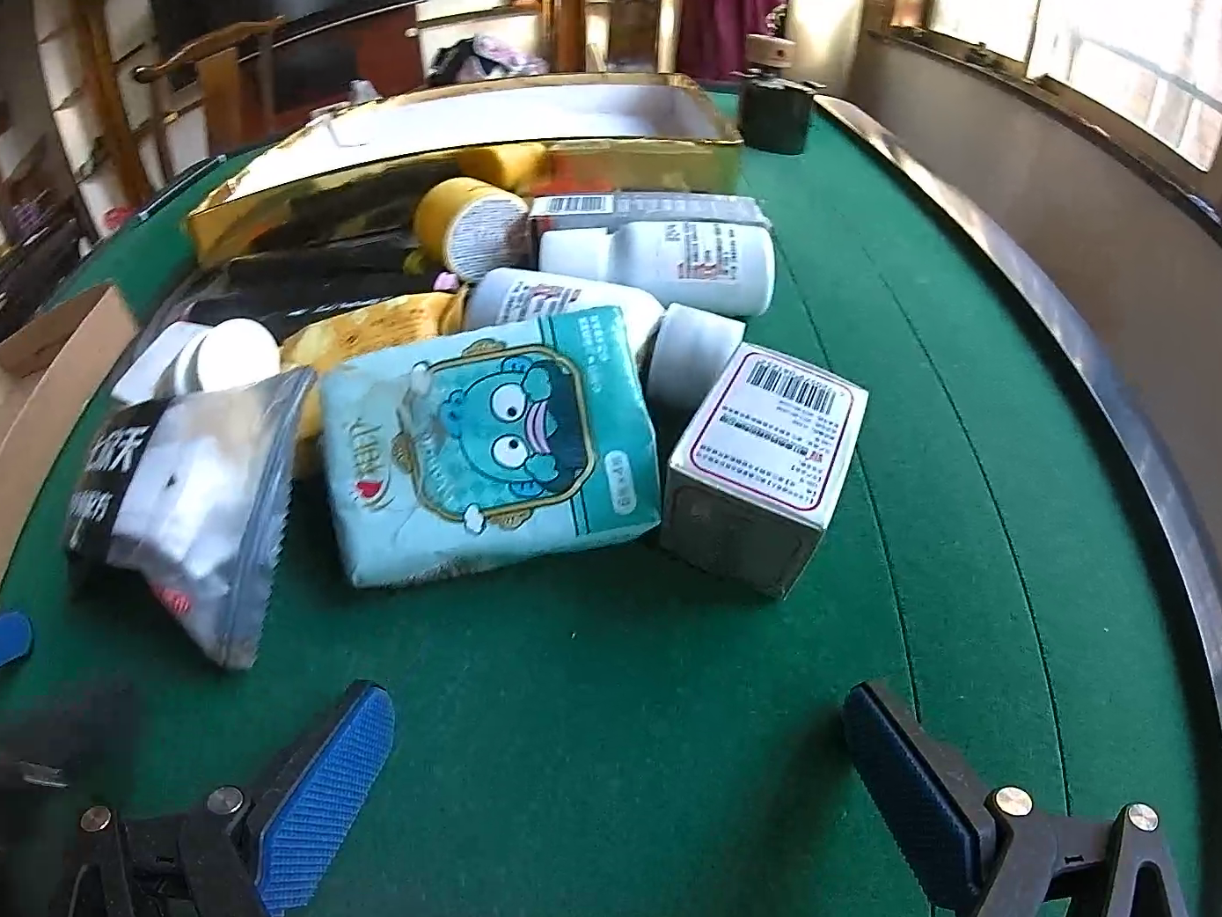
Query: Of the two objects the white barcoded box at 759,466 and the teal tissue pack, which is shorter lengthwise in real life?
Result: white barcoded box
Query: Quick one: is the gold box at 618,121 farther from the lens than the white barcoded box at 759,466, or closer?
Result: farther
Query: in this photo, which way does the white barcoded box at 759,466 have to slide to end up at the teal tissue pack: right or left?
Result: left
